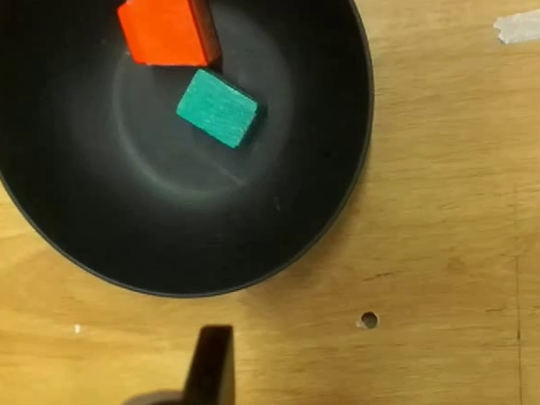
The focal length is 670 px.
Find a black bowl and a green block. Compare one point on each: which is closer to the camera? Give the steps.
Black bowl: pixel (179, 213), depth ≈ 34.7 cm
Green block: pixel (215, 106), depth ≈ 30.5 cm
Compare the depths: 30.5 < 34.7
Closer to the camera: green block
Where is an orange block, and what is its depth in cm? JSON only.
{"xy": [167, 24], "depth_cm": 29.2}
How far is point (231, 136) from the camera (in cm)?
30.9
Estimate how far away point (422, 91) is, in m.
0.331
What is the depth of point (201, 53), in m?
0.295
